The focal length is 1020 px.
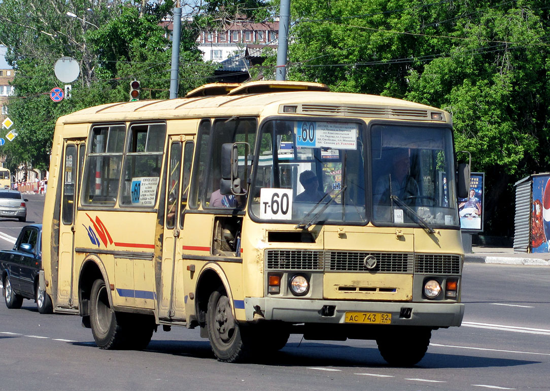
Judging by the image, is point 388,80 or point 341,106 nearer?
point 341,106

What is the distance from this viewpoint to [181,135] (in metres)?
10.8

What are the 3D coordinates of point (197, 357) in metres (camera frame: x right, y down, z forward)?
(-0.83, 1.73, 10.87)

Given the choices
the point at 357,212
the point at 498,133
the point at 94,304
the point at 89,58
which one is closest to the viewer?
the point at 357,212

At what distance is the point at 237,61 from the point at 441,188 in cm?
6799

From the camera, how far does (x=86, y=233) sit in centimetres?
1220

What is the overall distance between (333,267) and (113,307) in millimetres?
3313

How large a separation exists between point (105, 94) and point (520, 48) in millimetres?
22225

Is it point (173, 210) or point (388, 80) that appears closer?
point (173, 210)

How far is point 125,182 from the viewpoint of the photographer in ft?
38.1

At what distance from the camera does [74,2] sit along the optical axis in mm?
64500

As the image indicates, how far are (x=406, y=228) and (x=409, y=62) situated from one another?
30.9 meters

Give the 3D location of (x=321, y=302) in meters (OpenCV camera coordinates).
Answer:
(0.43, 0.98, 9.28)

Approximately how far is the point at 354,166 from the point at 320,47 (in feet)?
104

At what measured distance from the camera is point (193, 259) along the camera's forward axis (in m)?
10.3

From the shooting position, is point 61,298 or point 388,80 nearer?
point 61,298

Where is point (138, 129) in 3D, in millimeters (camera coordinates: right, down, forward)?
(-1550, -753, 11586)

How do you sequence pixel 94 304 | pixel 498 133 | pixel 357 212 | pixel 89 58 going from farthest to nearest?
pixel 89 58, pixel 498 133, pixel 94 304, pixel 357 212

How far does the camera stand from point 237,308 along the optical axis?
31.0 ft

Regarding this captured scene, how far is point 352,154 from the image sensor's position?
31.7 ft

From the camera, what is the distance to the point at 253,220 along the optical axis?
9.35 metres

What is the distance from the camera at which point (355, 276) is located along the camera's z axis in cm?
941

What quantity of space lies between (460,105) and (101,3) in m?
32.6
